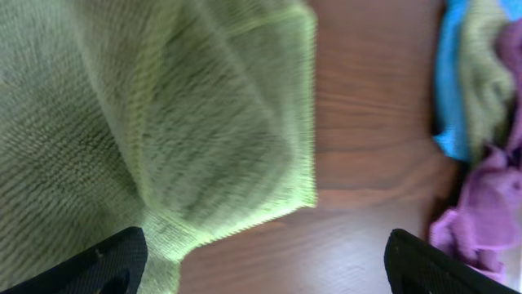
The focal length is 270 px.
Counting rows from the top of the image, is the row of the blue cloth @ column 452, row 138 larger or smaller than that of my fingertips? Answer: Smaller
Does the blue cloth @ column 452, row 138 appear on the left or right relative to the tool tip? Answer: Right
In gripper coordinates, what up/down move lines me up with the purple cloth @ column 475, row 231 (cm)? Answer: Down 14.1cm
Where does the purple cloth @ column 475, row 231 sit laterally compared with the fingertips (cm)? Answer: Right 23.9cm
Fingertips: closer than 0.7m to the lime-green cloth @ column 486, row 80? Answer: Yes
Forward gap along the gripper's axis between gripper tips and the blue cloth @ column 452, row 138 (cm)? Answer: 18.5cm
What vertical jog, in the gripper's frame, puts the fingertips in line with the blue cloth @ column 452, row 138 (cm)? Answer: Down 4.2cm
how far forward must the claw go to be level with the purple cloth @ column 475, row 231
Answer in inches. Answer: 6.0in
